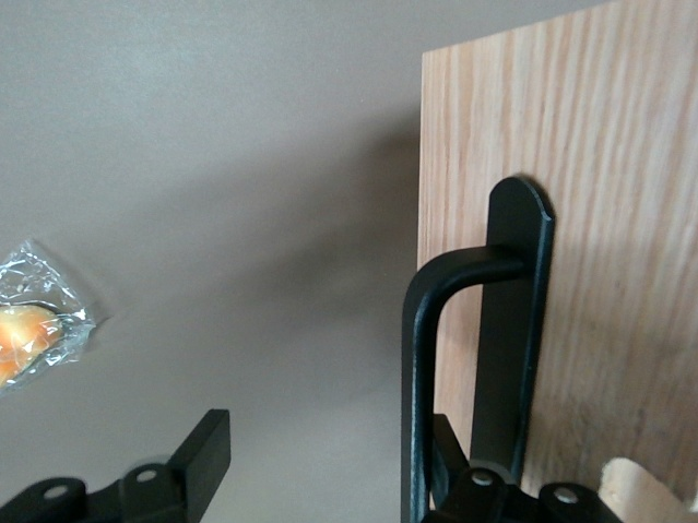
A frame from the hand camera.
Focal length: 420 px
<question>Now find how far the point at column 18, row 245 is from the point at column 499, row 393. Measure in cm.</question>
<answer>34.6 centimeters</answer>
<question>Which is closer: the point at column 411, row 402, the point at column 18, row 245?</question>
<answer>The point at column 411, row 402</answer>
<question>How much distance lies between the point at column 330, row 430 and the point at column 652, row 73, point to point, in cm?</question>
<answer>42.0 centimeters</answer>
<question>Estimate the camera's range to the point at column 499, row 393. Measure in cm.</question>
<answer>15.1 centimeters</answer>
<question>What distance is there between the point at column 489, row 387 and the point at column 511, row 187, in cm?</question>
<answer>7.4 centimeters</answer>
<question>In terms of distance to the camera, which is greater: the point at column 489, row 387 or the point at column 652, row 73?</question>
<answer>The point at column 489, row 387</answer>
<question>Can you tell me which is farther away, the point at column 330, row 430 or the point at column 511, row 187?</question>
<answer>The point at column 330, row 430</answer>
